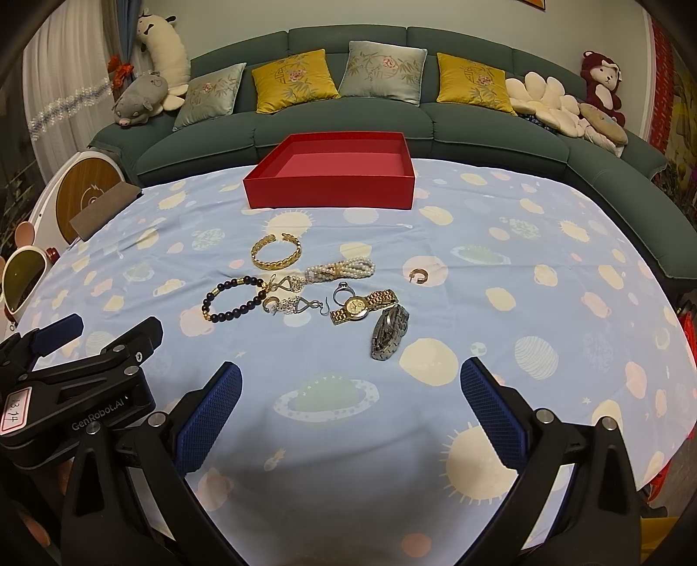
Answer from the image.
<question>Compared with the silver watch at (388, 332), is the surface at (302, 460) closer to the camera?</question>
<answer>Yes</answer>
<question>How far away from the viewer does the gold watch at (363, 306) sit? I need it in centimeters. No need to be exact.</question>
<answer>Roughly 24 cm from the viewpoint.</answer>
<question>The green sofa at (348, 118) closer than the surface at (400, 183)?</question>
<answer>No</answer>
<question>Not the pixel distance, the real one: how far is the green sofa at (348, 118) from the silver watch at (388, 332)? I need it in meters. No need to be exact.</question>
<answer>About 0.96 m.</answer>
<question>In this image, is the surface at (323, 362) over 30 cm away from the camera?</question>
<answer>No</answer>
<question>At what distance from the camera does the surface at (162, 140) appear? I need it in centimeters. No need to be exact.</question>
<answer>That's 100 cm.</answer>
